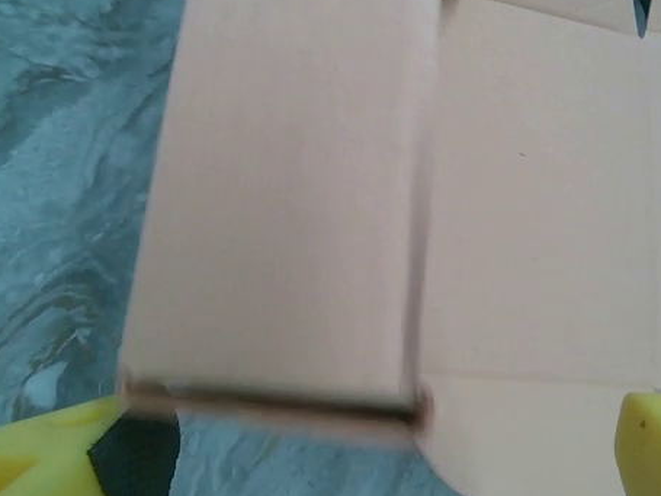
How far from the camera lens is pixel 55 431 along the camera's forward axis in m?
0.08

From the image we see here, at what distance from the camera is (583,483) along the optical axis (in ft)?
0.54

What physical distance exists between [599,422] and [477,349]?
0.04 metres

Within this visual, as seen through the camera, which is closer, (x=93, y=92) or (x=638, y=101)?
(x=638, y=101)

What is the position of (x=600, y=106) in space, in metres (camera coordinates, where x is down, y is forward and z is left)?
(-0.052, 0.200, -0.100)

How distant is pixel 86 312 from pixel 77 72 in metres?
0.17

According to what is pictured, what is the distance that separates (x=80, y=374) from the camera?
0.28 m

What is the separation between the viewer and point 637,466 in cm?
8.5

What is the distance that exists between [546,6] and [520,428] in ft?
0.49

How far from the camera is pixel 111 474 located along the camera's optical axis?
0.08 metres

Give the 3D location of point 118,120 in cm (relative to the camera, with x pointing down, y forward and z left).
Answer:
(-7.7, 35.0, 12.6)

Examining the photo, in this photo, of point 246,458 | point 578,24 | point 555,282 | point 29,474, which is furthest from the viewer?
point 246,458

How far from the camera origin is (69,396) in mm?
282

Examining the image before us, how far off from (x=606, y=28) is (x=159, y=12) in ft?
0.96

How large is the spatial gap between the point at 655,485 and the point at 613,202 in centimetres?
13.6

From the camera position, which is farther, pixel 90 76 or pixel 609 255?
pixel 90 76

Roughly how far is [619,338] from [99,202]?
0.27 metres

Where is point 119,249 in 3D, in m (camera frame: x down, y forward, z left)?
(0.000, 0.311, 0.110)

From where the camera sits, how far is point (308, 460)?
255mm

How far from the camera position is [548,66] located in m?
0.20

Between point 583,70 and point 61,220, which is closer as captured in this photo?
point 583,70

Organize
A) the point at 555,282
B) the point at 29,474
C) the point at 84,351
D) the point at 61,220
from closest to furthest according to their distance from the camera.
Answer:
the point at 29,474, the point at 555,282, the point at 84,351, the point at 61,220

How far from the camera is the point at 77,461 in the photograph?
7.3 cm
